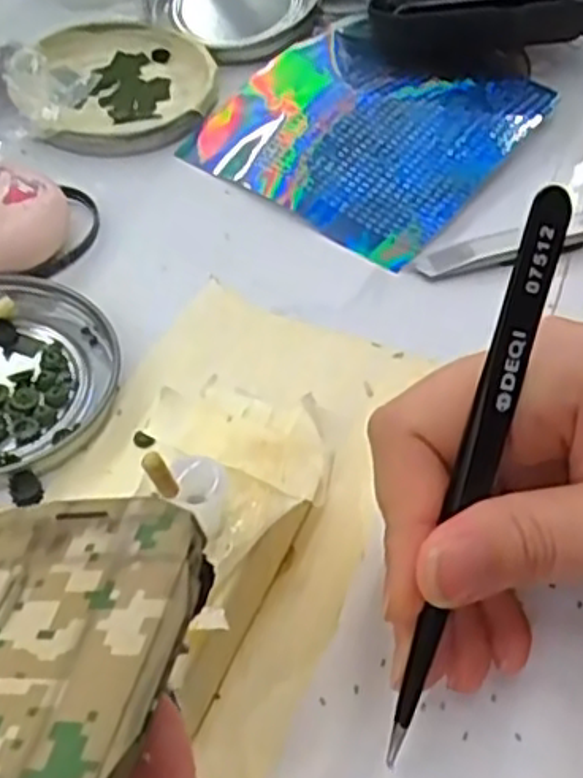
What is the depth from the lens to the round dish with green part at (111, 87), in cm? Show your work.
Opposite edges: (6, 87), (217, 87)
Physical span parallel to the image plane ≈ 8.5 cm
Apparent span = 217 - 6 = 211 px
Focal length ≈ 890 px
Distance from the camera = focal length · physical span / apparent span = 890 · 8.5 / 211 = 35.9 cm
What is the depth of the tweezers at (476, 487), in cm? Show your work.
Opposite edges: (557, 186), (388, 765)
Physical span parallel to the image plane ≈ 13.4 cm
Apparent span = √((557 - 388)² + (765 - 186)²) = 603 px
Distance from the camera = focal length · physical span / apparent span = 890 · 13.4 / 603 = 19.8 cm
